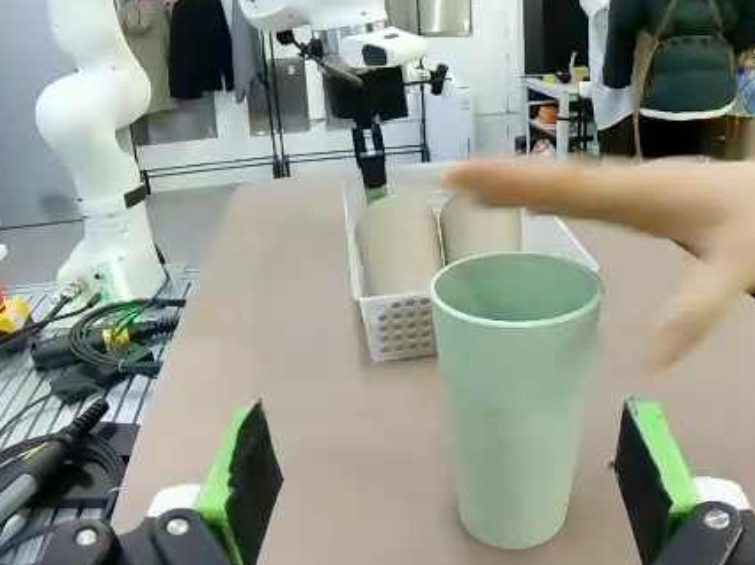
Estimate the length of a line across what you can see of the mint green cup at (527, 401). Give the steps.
True size: about 6.8 cm
Edges: (449, 401), (583, 401)
Size in pixels = 583 - 449 = 134 px
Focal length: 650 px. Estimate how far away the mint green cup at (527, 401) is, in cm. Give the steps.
Distance from the camera = focal length * true size / size in pixels = 650 * 6.8 / 134 = 33.0 cm
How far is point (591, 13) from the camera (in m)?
2.249
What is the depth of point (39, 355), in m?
0.779
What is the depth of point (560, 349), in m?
0.288
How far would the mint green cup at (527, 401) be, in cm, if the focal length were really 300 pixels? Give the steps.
Distance from the camera = focal length * true size / size in pixels = 300 * 6.8 / 134 = 15.2 cm
